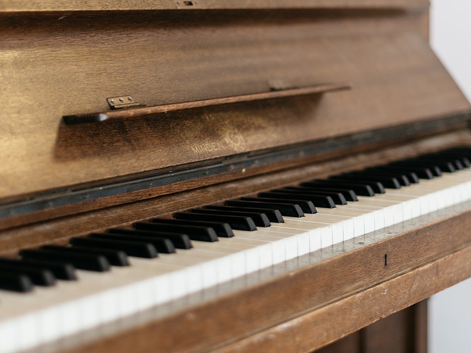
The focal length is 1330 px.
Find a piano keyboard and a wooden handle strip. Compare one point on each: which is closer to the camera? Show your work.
Piano keyboard: at (173, 270), depth ≈ 139.3 cm
Wooden handle strip: at (199, 103), depth ≈ 174.6 cm
Comparison: 139.3 < 174.6
Closer: piano keyboard
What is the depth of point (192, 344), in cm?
135.5
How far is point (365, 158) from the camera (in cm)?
212.5
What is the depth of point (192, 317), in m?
1.355
